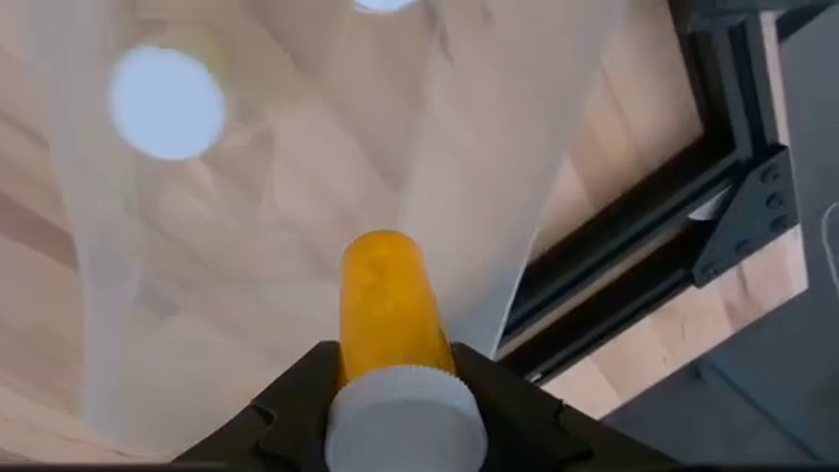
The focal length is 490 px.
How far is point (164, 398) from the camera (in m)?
0.266
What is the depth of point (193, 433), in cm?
28.6
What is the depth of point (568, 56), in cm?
20.7
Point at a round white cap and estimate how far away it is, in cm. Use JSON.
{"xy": [166, 90], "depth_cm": 12.2}
